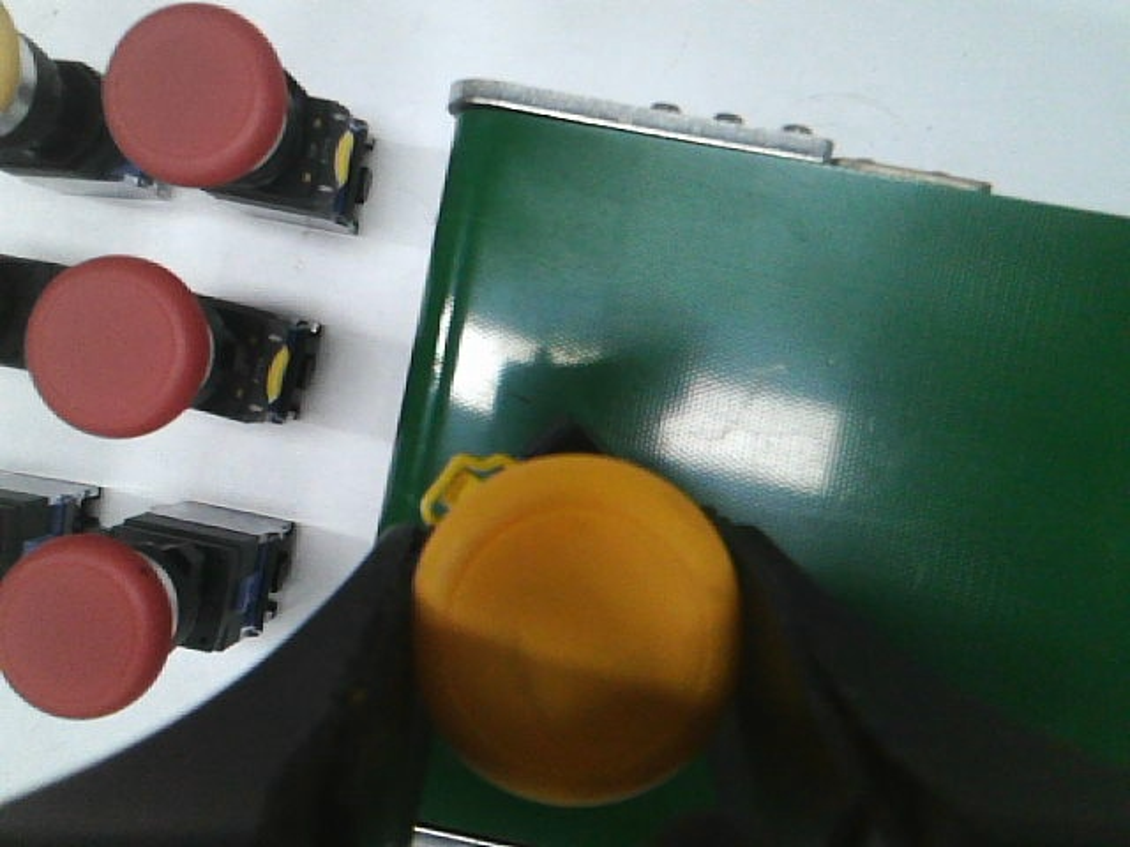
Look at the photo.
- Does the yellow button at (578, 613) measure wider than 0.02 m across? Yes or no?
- yes
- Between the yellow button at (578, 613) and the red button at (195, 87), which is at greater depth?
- the red button
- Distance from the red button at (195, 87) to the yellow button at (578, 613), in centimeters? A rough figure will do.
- 14 cm
